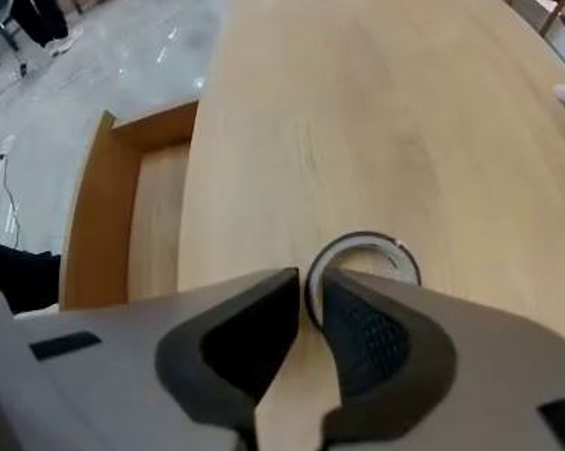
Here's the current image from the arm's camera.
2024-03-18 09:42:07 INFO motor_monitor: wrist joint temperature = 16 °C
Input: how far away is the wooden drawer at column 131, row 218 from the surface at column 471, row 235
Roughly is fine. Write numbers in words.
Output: Three hundred eighty millimetres.
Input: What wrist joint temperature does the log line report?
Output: 16 °C
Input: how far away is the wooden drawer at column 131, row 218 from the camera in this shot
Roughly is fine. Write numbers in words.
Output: Three hundred one millimetres.
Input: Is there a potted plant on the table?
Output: No
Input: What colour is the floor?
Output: Grey
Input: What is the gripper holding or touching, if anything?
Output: A roll of tape
